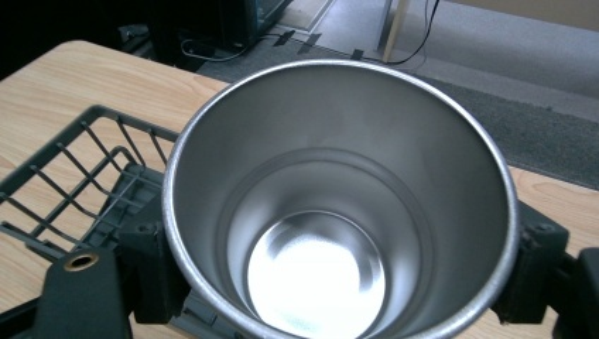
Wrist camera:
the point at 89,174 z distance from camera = 0.22 meters
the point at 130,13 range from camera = 1.37 meters
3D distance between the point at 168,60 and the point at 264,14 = 0.54 meters
